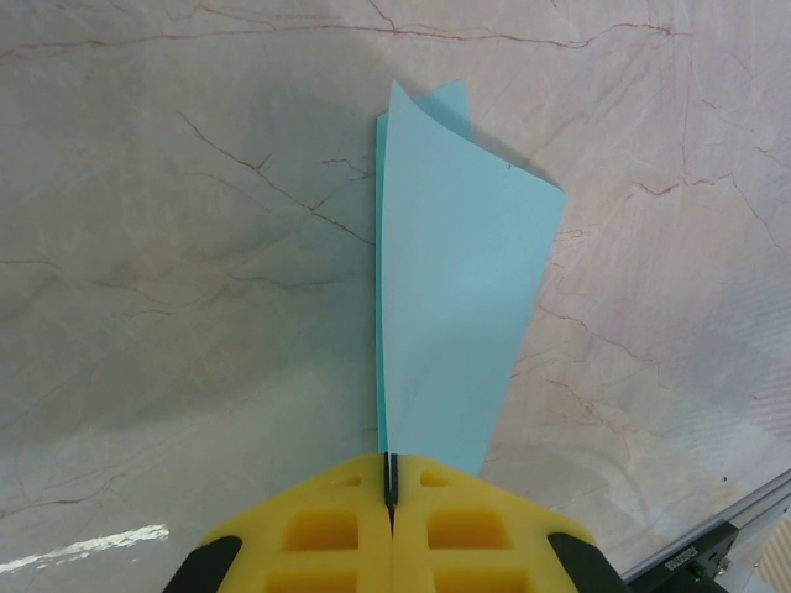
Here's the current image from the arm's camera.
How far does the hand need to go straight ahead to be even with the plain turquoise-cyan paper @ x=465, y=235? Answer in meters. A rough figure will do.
0.05 m along the approach axis.

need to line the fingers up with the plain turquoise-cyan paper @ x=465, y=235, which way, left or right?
Hmm, right.

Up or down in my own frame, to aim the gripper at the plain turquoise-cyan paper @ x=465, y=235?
It's up in the gripper's frame.

